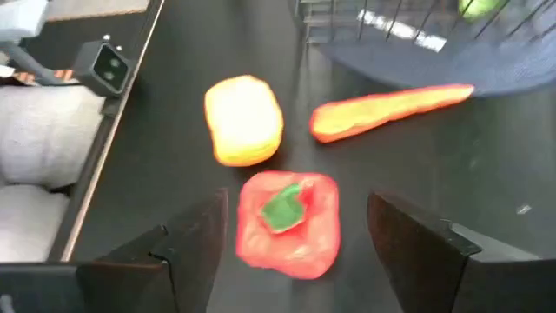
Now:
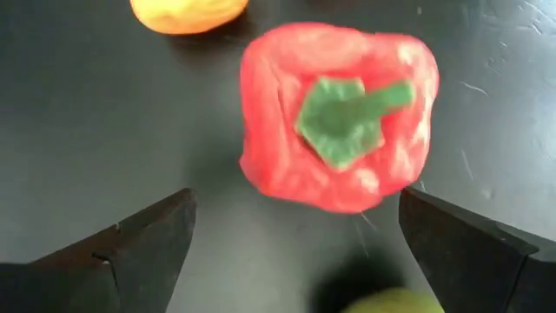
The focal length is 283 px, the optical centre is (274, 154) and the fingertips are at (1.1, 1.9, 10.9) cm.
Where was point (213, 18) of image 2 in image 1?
[256, 158]
